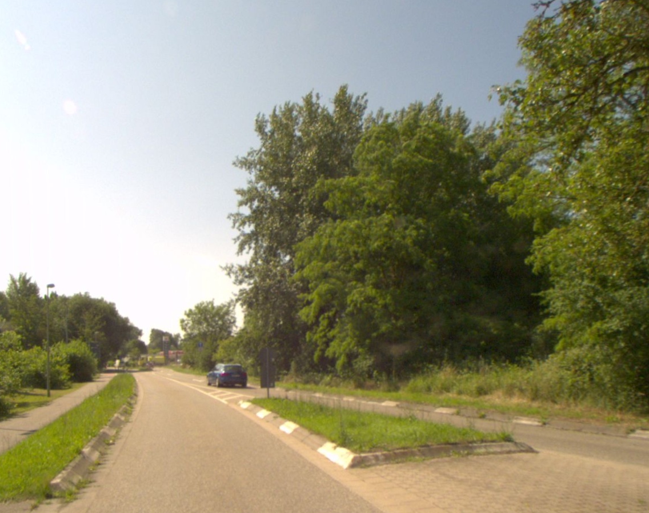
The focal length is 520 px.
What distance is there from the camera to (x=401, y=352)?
28228mm

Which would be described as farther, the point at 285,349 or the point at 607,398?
the point at 285,349

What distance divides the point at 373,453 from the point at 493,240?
27325 millimetres

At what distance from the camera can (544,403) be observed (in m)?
16.3

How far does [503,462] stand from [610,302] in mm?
7032

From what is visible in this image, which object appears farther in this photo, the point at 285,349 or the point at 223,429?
the point at 285,349

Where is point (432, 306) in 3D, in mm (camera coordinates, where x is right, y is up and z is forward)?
(5107, -2524, 26155)

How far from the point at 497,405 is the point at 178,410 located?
1075cm

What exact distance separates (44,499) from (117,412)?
9731 millimetres

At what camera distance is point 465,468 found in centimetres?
743

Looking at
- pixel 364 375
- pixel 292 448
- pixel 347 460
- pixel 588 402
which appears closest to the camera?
pixel 347 460

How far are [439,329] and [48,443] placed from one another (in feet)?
61.8

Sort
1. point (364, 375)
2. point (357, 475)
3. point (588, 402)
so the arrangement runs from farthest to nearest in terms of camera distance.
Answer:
point (364, 375) → point (588, 402) → point (357, 475)

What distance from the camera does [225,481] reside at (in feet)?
22.2

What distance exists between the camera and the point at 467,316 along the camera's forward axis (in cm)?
2632

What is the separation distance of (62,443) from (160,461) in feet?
8.39

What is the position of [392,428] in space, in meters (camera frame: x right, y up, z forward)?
(1.34, -3.39, 10.09)

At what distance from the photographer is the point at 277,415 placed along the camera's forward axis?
42.2 feet

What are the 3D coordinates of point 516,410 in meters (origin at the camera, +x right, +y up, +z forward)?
(5.57, -4.51, 15.36)

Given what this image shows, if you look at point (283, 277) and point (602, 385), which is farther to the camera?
point (283, 277)

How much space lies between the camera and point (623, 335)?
12.3m

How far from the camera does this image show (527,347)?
24.6 meters

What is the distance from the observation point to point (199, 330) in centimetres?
7065
